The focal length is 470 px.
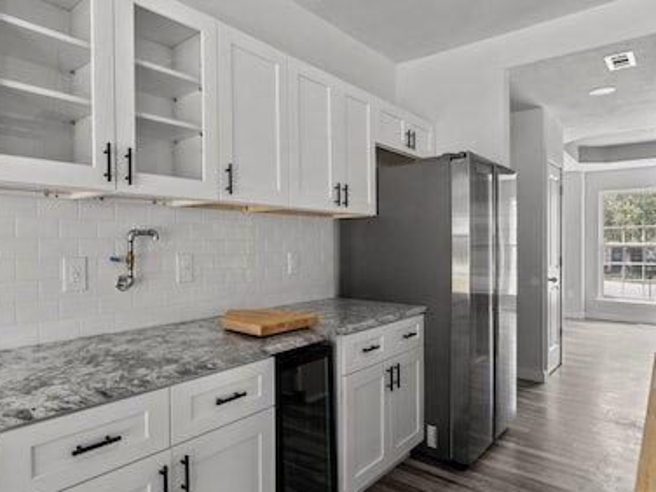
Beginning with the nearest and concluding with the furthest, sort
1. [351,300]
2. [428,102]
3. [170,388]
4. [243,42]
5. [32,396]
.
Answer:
1. [32,396]
2. [170,388]
3. [243,42]
4. [351,300]
5. [428,102]

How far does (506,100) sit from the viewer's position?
364cm

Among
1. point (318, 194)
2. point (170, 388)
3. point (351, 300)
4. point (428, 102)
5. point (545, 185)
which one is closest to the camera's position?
point (170, 388)

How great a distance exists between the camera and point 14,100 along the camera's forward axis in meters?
1.35

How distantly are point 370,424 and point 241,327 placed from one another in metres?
0.90

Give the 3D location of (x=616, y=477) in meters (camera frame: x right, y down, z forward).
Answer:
(1.56, 1.27, 2.85)

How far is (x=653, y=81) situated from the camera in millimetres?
4121

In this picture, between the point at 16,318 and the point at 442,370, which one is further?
the point at 442,370

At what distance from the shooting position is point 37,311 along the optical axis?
161 cm

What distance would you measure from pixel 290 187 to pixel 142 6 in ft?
3.45

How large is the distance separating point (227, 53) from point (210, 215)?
79 cm

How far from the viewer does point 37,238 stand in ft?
5.29

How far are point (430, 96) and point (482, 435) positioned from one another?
2.51m

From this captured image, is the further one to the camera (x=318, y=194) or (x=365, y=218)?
(x=365, y=218)

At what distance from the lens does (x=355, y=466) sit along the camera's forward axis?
2273 mm

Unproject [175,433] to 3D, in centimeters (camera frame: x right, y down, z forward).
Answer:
(-48, 58, 141)

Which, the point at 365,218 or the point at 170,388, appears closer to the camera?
the point at 170,388

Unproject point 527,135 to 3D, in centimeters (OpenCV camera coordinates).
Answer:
(194, -111, 491)

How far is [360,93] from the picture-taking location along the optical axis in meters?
2.89

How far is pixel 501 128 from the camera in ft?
11.7

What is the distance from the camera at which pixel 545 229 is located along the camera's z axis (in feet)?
15.9

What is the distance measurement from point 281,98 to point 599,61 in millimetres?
2560

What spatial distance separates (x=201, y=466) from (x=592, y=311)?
799 cm
